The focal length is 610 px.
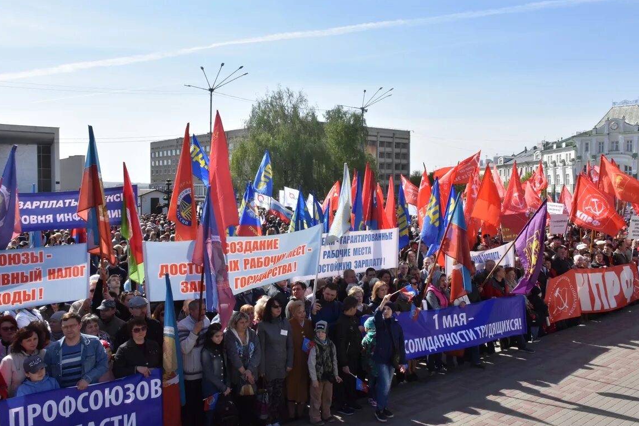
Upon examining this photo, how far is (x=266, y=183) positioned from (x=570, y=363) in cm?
868

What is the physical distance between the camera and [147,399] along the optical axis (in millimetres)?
6318

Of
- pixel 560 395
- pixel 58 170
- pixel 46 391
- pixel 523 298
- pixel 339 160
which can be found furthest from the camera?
pixel 339 160

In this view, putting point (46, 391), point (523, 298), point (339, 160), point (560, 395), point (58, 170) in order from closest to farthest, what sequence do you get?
point (46, 391), point (560, 395), point (523, 298), point (58, 170), point (339, 160)

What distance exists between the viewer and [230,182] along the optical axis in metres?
8.42

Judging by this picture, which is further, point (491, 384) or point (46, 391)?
point (491, 384)

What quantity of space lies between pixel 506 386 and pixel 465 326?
47.4 inches

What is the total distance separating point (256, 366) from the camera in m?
7.09

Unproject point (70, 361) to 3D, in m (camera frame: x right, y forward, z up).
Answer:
(-2.38, 5.86, -1.42)

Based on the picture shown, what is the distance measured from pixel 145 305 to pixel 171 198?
7.48ft

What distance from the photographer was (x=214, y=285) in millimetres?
6952

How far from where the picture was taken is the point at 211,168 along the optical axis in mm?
8235

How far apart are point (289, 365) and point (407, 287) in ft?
8.50

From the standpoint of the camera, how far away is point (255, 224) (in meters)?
12.4

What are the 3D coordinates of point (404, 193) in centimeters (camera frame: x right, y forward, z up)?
(240, 1728, 56)

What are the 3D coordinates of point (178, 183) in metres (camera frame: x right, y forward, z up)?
(-2.05, 8.85, 0.43)

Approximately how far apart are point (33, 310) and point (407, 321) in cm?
518

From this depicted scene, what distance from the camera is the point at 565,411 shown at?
7904 millimetres

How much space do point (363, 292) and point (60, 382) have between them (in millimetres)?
4655

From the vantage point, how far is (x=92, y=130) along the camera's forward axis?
27.7 ft

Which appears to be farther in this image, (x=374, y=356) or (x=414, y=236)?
(x=414, y=236)

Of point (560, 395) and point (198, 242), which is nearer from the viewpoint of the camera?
point (198, 242)

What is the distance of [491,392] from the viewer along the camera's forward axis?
8.70 m
